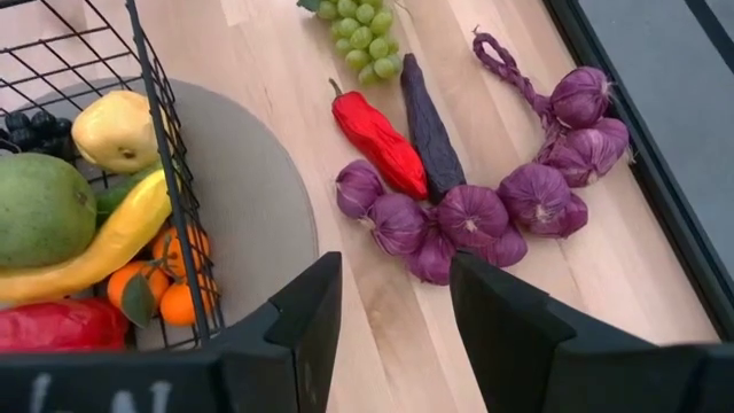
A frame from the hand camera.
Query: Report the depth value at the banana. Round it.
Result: It's 28 centimeters away.
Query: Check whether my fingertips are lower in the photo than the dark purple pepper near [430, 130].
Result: Yep.
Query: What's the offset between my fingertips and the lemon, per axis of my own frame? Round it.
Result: 21 centimeters to the left, 1 centimeter up and 20 centimeters forward, relative to the hand.
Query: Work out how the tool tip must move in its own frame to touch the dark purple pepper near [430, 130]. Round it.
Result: 5 centimeters to the right, 0 centimeters up and 24 centimeters forward, relative to the hand.
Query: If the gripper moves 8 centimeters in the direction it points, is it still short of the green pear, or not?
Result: yep
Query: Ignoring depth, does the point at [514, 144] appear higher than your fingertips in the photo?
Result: Yep.
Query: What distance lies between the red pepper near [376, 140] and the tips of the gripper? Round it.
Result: 24 centimeters.
